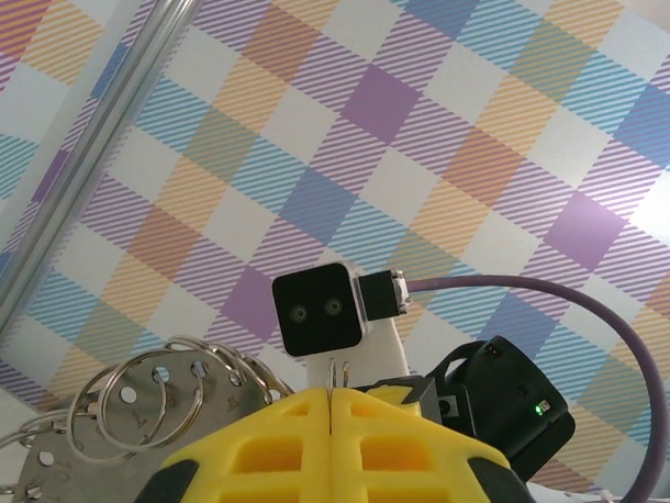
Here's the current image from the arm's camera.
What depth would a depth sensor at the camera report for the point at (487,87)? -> 62.2 cm
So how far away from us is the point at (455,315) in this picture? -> 64.8 cm
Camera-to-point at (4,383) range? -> 69.0 cm
